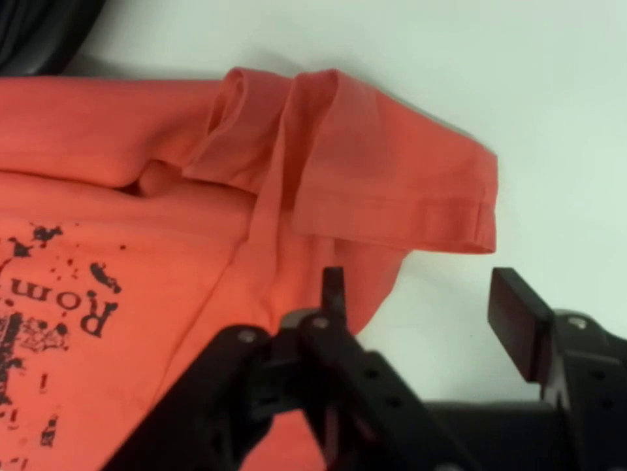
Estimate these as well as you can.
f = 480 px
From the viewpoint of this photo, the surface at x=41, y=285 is 8.8 inches away.
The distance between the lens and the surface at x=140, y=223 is 8.7 inches.
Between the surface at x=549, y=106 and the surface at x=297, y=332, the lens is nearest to the surface at x=297, y=332.
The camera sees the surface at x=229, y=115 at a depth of 7.9 inches.
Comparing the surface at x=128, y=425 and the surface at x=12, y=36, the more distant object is the surface at x=128, y=425.
